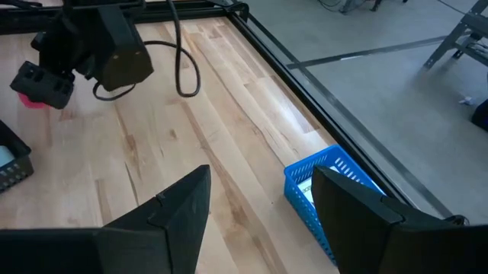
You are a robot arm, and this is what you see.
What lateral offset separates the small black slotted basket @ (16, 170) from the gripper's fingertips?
11.5 in left, approximately.

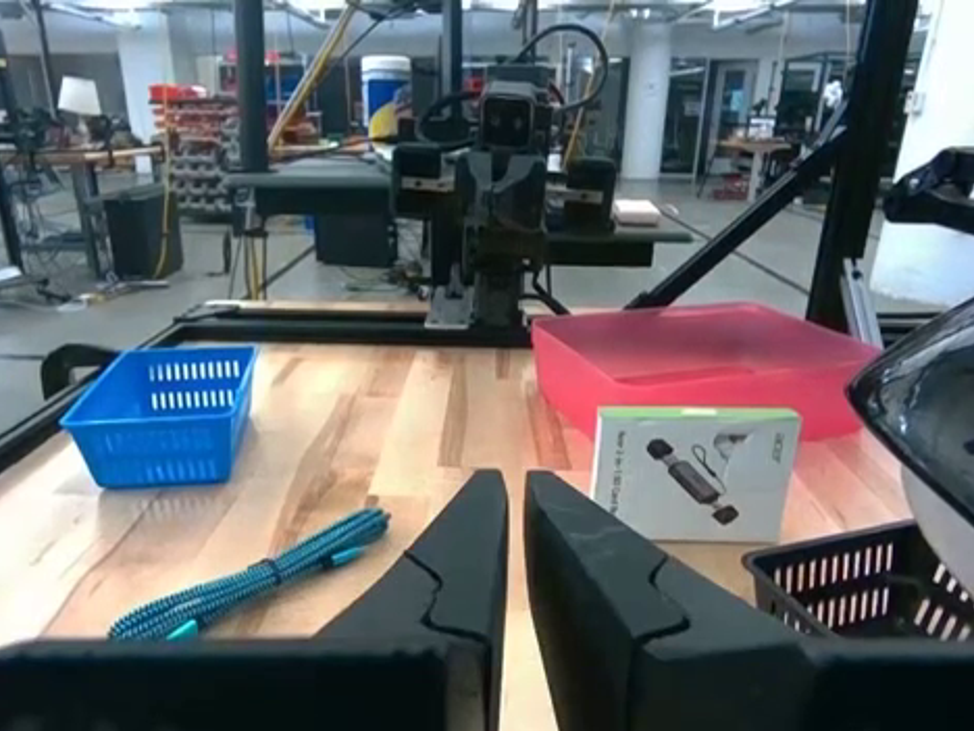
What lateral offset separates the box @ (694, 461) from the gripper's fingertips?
5.7 in right, approximately.

